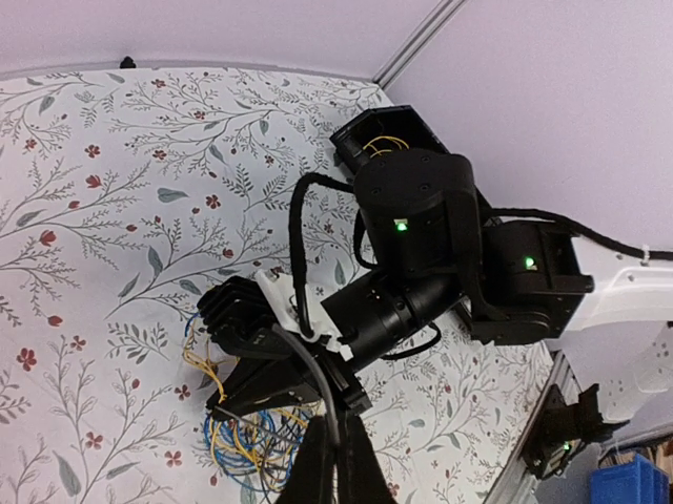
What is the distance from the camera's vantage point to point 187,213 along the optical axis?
0.334m

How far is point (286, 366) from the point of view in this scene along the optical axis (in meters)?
0.213

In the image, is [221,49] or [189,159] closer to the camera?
[189,159]

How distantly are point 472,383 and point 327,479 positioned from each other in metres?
0.444

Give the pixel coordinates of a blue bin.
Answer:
(631,488)

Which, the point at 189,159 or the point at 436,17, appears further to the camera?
the point at 436,17

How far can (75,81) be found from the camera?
1.044ft

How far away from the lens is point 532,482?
1.346ft

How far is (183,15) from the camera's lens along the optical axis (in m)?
0.385

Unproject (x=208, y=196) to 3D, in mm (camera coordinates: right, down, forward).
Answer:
(-131, -53, 357)

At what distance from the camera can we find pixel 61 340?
0.214 meters

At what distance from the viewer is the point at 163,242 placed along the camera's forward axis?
1.003ft

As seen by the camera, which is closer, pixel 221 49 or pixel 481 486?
pixel 481 486

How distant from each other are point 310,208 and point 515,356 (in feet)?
1.379

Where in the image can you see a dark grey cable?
(325, 391)

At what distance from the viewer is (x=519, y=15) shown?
21.00 inches

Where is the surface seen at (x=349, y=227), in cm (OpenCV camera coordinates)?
(2.0, -2.6, 45.4)

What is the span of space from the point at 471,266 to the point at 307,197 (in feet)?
0.880

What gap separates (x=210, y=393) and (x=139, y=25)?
0.446 metres
